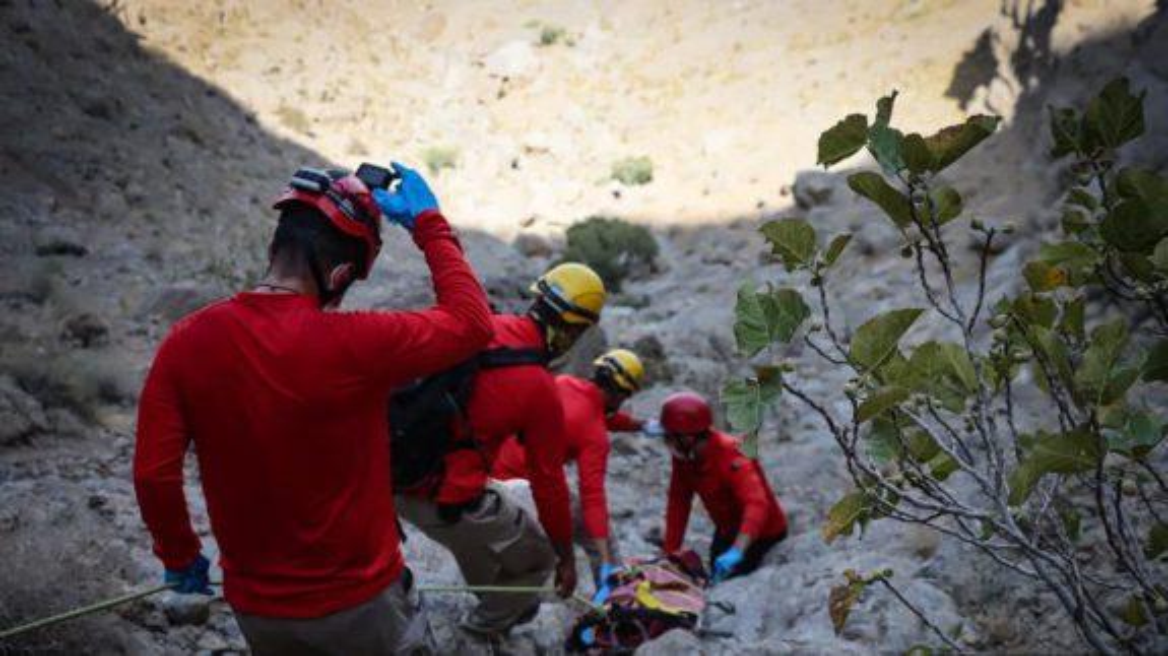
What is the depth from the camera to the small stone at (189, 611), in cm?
336.5
